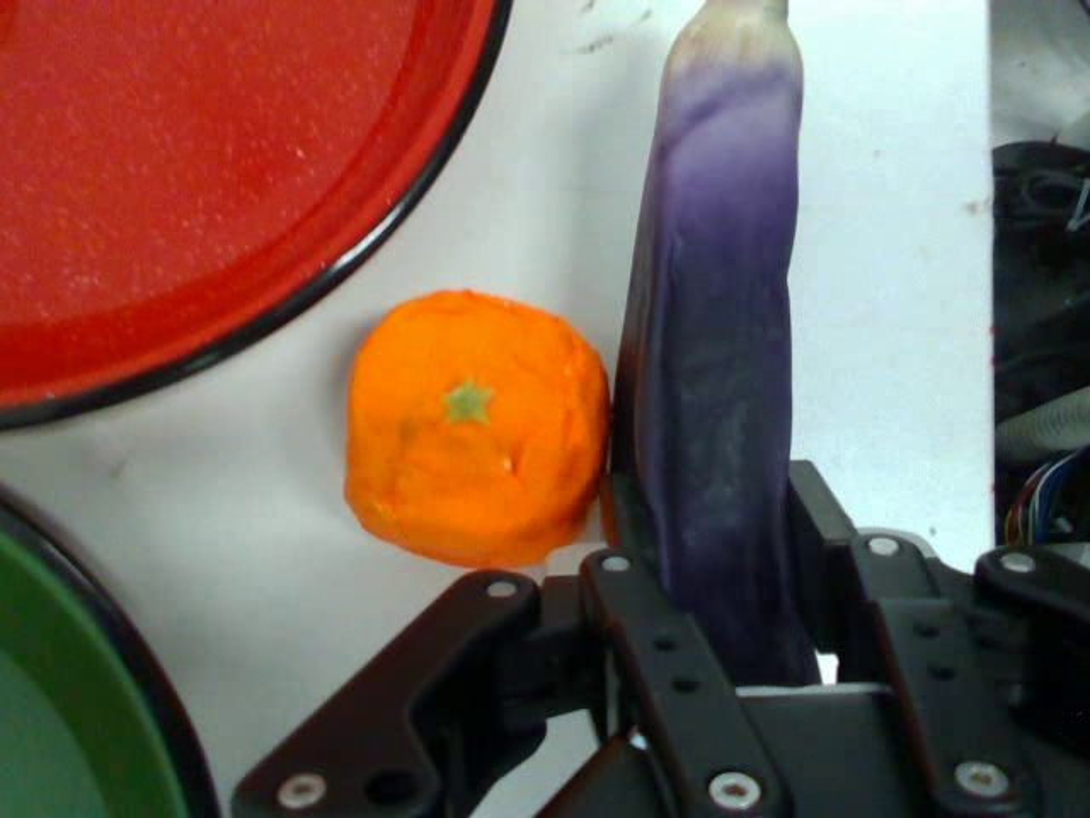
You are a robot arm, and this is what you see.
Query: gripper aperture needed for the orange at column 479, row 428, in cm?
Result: roughly 5.1 centimeters
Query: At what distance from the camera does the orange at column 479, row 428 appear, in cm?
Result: roughly 19.4 centimeters
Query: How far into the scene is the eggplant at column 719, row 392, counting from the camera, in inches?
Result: roughly 7.2 inches
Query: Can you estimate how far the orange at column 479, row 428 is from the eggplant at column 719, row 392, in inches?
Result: roughly 1.8 inches
